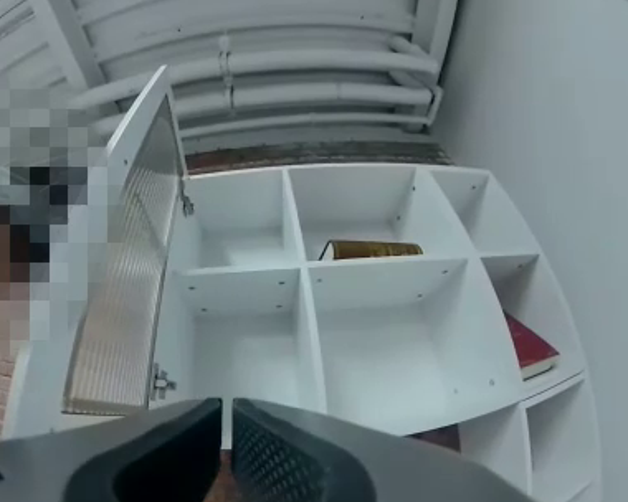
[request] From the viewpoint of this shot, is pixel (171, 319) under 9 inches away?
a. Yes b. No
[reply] b.
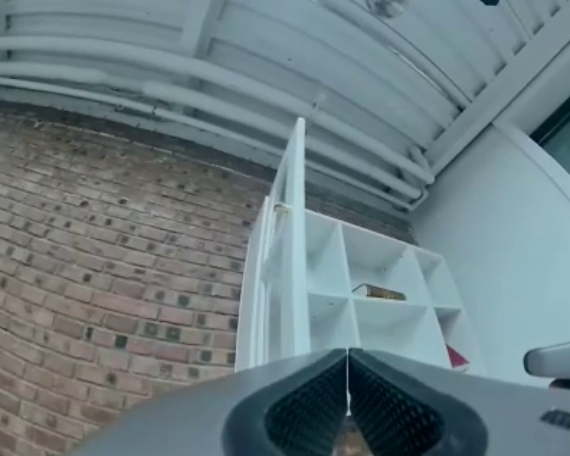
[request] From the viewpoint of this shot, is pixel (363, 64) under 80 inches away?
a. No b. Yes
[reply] b.
